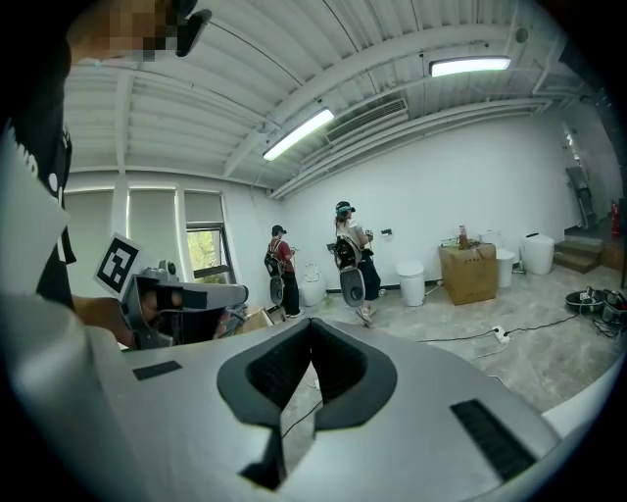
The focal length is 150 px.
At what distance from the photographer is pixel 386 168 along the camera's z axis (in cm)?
231.8

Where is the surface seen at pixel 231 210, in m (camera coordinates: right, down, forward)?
(-1.585, -0.756, 2.652)

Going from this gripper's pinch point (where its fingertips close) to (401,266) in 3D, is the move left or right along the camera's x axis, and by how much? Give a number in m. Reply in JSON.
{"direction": "right", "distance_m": 1.398}

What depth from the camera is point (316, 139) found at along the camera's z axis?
7.390ft

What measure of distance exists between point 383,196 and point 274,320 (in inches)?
116.38

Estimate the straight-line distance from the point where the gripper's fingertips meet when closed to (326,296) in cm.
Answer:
316.9

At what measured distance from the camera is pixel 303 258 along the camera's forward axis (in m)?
3.60

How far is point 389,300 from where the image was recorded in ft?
7.02

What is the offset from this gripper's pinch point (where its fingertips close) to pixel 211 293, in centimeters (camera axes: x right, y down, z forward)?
(-11.1, -0.1, 4.2)

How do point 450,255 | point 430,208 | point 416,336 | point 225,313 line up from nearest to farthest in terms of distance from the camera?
point 225,313 < point 416,336 < point 450,255 < point 430,208

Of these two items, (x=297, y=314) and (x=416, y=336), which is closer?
(x=416, y=336)

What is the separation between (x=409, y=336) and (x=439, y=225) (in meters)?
1.83

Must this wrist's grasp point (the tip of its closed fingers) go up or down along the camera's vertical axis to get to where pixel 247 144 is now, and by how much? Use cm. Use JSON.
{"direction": "up", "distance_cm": 158.7}

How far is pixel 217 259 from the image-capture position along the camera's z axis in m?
2.54

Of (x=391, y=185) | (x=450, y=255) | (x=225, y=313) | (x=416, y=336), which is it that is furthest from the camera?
(x=391, y=185)

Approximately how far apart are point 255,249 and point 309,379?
247.2cm

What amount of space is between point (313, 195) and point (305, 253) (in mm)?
1364

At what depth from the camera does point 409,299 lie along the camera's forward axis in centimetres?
176.4

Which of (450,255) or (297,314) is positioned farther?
(297,314)

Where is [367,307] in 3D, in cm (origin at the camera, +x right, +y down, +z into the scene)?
(70.0, 74.2, 174.5)

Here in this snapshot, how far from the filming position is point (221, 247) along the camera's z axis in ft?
8.60

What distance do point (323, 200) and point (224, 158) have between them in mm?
2088

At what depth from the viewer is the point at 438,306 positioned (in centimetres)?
148.9

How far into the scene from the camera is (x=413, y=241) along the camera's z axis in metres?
2.23

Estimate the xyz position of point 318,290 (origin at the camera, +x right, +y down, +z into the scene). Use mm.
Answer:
(126, 845, 2928)

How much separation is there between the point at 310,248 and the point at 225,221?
1900 mm

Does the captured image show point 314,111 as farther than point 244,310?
Yes
